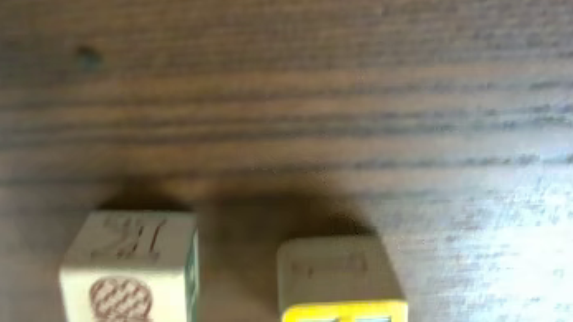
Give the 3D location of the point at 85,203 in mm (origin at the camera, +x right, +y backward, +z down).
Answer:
(-58, -148, 12)

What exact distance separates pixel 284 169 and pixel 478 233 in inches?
2.28

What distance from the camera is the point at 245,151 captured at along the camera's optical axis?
0.474ft

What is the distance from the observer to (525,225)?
0.158 m

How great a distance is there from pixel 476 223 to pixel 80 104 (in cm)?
11.4

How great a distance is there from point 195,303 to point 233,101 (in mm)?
58

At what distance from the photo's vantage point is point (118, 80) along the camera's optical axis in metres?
0.135

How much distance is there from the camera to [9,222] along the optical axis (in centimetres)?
14.8

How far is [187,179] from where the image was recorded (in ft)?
0.481

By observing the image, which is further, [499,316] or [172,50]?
[499,316]

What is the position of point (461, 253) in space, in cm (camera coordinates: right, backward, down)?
(5.0, -16.0, 2.7)

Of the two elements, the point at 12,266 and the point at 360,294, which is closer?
the point at 360,294

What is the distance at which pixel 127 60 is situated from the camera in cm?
13.3

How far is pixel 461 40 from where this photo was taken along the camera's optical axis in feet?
0.449

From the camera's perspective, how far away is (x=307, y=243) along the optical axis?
0.501 ft

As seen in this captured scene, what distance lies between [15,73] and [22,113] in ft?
0.035

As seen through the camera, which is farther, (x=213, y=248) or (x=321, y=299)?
(x=213, y=248)

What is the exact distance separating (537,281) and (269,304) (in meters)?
0.079

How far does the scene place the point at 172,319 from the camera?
127 mm

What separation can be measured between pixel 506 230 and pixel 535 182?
0.016m

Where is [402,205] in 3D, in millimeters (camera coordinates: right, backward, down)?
(31, -153, 13)
